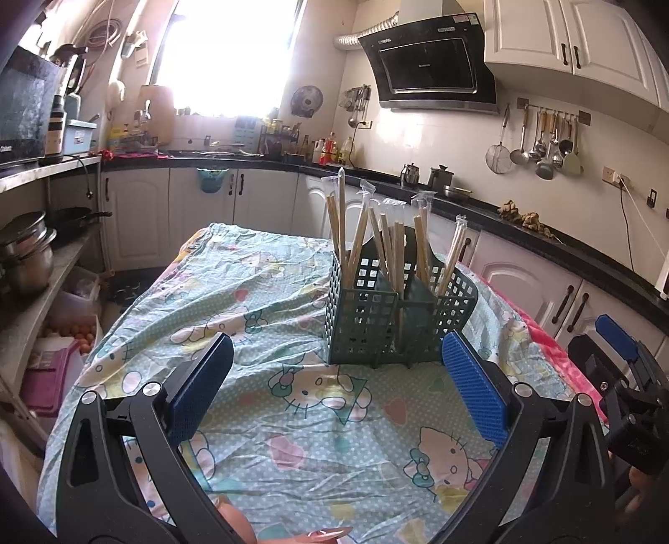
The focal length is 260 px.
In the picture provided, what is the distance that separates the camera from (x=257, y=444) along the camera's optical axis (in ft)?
0.580

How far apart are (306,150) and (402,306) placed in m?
2.014

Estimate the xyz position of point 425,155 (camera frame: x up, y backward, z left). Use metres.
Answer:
(0.699, -1.453, -0.577)

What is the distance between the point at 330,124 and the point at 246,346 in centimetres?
226.4

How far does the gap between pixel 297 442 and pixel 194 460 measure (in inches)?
3.70

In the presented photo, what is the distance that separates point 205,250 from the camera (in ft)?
1.711

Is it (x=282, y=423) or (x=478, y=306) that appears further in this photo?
(x=478, y=306)

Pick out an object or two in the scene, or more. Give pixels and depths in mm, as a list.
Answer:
- dark green lattice utensil holder (397,317): 279 mm
- cartoon-print tablecloth (267,317): 354 mm

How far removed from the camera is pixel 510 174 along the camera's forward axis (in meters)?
1.042

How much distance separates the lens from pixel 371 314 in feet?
0.890

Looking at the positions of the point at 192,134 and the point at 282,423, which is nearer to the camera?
the point at 282,423

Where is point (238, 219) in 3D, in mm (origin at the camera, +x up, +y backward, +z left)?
(292, -1491, 583)

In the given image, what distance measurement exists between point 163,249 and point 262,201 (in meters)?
0.685

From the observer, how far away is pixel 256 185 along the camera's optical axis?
4.796ft

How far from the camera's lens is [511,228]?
643 millimetres

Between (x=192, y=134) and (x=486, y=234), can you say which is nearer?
(x=486, y=234)

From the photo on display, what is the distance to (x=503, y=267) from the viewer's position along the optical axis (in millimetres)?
693

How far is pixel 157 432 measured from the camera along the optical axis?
4.1cm
